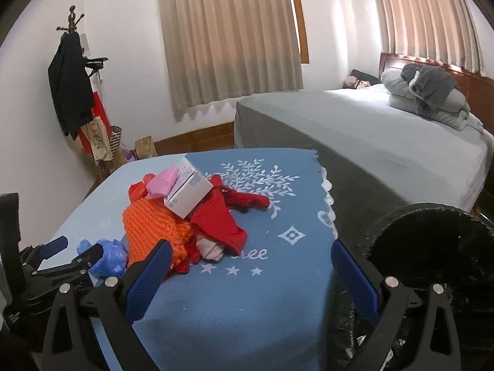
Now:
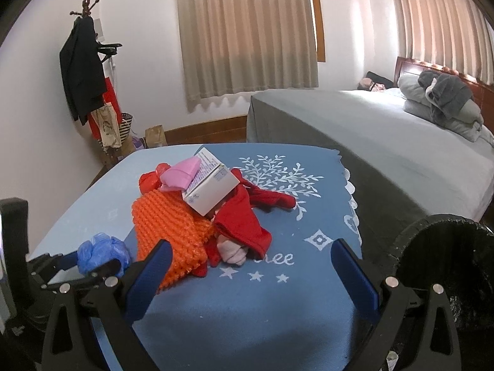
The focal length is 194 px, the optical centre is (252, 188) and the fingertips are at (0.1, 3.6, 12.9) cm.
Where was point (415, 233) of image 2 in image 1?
[389, 223]
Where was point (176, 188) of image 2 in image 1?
[158, 195]
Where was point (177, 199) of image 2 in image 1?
[161, 205]
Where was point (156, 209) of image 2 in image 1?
[143, 216]
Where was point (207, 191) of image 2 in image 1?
[185, 196]
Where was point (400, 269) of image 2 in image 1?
[371, 259]
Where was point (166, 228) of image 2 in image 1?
[152, 231]
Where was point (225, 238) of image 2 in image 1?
[202, 237]
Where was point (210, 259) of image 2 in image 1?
[191, 256]
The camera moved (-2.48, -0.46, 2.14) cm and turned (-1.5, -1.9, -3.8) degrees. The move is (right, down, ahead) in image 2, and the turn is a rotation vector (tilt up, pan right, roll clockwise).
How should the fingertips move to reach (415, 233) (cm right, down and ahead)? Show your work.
In image 1: (389, 223)
Lens distortion: too large to triangulate
Estimated depth ~ 17.0 cm
Right of the camera ~ 20.0 cm
Down from the camera ~ 5.5 cm
Offset = (right, down, depth) - fingertips = (20.0, 5.5, 17.0) - (0.1, 3.6, 12.9) = (19.9, 1.9, 4.1) cm
Would closing now pinch that exact spot? no
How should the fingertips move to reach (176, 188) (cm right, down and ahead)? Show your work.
In image 1: (158, 195)
Lens distortion: too large to triangulate
Estimated depth ~ 20.6 cm
Right of the camera ~ -8.6 cm
Down from the camera ~ 0.0 cm
Offset = (right, down, depth) - fingertips = (-8.6, 0.0, 20.6) - (0.1, 3.6, 12.9) = (-8.7, -3.6, 7.7) cm
Would closing now pinch that exact spot? no
